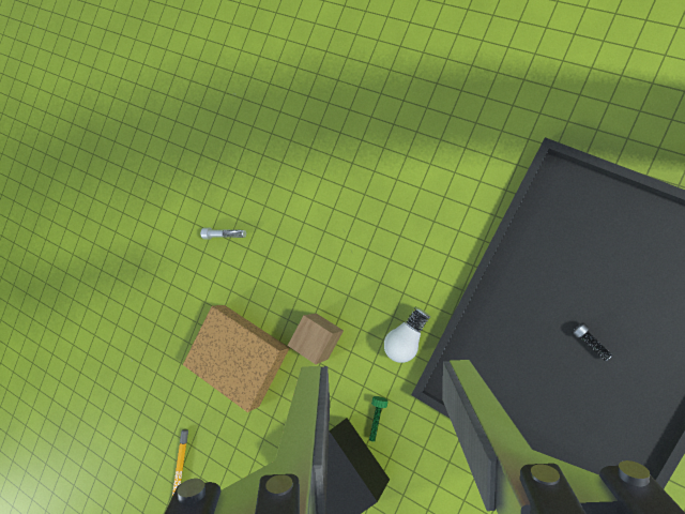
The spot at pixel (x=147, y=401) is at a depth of 51.3cm.
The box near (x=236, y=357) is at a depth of 45.5cm.
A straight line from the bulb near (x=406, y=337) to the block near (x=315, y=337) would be 8.2cm long.
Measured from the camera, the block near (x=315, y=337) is 42.2cm away.
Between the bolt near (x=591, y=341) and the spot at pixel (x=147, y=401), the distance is 44.4cm.
